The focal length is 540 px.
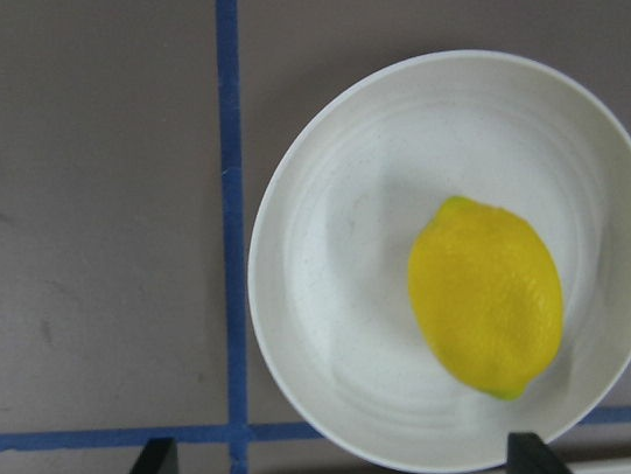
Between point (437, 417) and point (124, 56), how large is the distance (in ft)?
0.770

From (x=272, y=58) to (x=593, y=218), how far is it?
0.177 m

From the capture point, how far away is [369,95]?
0.808ft

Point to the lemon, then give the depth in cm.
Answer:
(484, 298), 21.9 cm

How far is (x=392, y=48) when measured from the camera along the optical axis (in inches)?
10.32

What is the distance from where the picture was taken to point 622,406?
0.303 meters

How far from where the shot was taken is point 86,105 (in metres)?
0.251

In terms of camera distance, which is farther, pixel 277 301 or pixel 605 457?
pixel 605 457

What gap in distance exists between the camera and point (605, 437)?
304 millimetres

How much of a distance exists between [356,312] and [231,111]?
116mm

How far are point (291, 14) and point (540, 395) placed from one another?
0.226 meters

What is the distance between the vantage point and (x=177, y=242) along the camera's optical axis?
0.264 metres

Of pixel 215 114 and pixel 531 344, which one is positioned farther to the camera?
pixel 215 114

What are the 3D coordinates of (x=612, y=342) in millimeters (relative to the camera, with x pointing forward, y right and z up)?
(275, 149, -53)

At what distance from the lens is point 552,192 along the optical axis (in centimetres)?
27.5

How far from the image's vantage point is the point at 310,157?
0.253 meters

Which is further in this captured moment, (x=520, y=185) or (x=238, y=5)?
(x=520, y=185)

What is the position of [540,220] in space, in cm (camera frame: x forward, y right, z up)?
(27.8, 11.4, 0.8)
